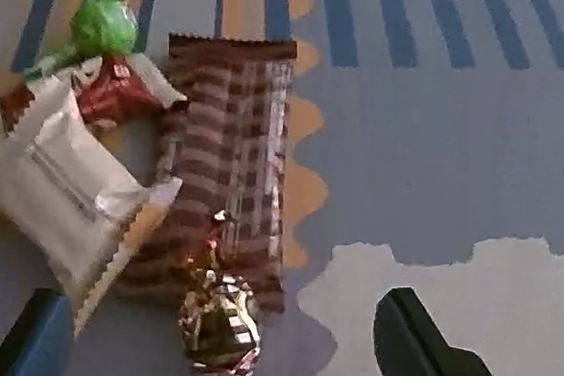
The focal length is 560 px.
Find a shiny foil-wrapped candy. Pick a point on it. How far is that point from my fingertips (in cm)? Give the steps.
Where the fingertips would meet: pixel (228, 298), depth ≈ 12.9 cm
Shiny foil-wrapped candy: pixel (217, 312), depth ≈ 13.1 cm
Ahead = object depth - fingertip depth = 13.1 - 12.9 = 0.2 cm
Right of the fingertips ≈ -0.3 cm
Down from the fingertips ≈ 0.4 cm
Total distance = √(ahead² + right² + down²) = √(0.2² + (-0.3)² + 0.4²) = 0.5 cm
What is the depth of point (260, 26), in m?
0.21
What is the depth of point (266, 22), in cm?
21.3
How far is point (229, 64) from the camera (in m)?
0.19
